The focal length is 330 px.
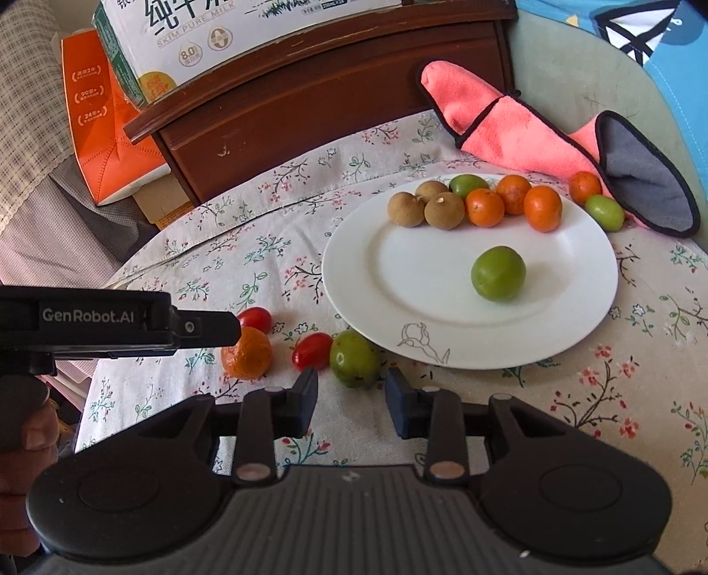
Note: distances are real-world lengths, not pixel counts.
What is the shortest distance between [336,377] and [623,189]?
28.9 cm

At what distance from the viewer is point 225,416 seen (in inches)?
3.37

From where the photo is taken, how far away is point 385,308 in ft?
0.622

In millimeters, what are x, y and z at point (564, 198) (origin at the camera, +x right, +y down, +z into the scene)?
(176, -81, 219)

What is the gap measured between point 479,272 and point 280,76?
29.7 centimetres

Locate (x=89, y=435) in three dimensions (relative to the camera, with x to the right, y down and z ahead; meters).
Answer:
(-0.237, 0.125, 0.212)

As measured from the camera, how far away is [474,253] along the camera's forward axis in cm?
21.4

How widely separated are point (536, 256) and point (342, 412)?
0.160 m

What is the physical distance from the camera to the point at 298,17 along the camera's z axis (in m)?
0.283

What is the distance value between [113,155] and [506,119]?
54.2cm

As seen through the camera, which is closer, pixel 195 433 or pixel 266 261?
pixel 195 433

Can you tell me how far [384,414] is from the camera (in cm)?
15.8

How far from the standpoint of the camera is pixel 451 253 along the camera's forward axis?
220 millimetres

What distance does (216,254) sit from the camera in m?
0.336

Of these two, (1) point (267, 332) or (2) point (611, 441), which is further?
(1) point (267, 332)

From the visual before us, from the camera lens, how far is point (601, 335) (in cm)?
14.5

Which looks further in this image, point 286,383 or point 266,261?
point 266,261

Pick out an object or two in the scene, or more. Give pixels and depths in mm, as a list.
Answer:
- white plate (398, 283): 211 mm
- pink cloth (496, 128): 298 mm
- green fruit (354, 359): 164 mm
